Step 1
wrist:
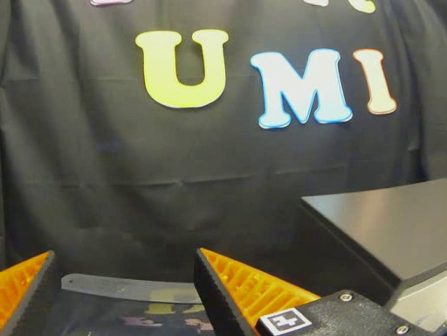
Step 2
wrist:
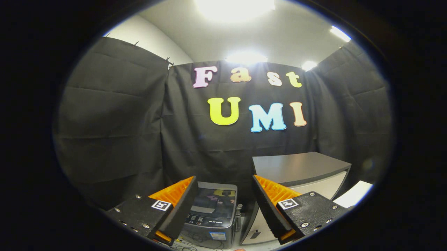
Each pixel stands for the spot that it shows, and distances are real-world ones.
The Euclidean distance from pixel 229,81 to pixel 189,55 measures 195.7cm.
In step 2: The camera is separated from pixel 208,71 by 112.7cm.
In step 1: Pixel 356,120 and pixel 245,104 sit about 43.9cm from each other.
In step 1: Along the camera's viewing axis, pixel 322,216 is 38.7cm out.
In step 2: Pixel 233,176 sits 100.0cm from the camera.
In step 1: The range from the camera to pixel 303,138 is 97.4cm.
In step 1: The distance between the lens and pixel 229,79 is 93.1cm.
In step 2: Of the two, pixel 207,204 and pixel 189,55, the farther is pixel 189,55.
